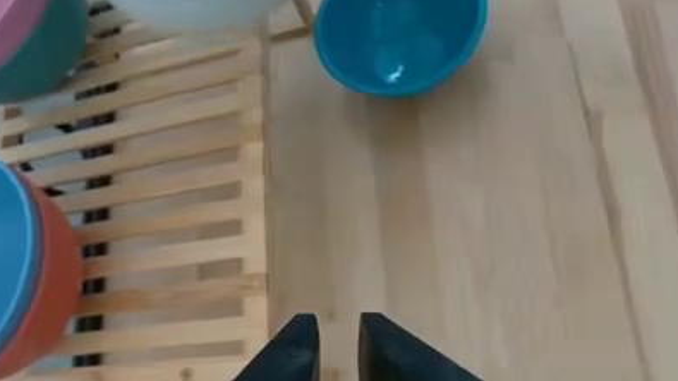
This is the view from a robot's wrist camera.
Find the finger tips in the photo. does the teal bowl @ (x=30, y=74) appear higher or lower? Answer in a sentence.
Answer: In the photo, the teal bowl @ (x=30, y=74) appears higher than the finger tips.
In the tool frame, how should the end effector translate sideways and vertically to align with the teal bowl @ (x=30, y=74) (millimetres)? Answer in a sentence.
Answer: It's 207 mm left and 33 mm up in the gripper's frame.
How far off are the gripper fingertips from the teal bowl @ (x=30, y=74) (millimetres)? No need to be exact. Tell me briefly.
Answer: 388 mm away.
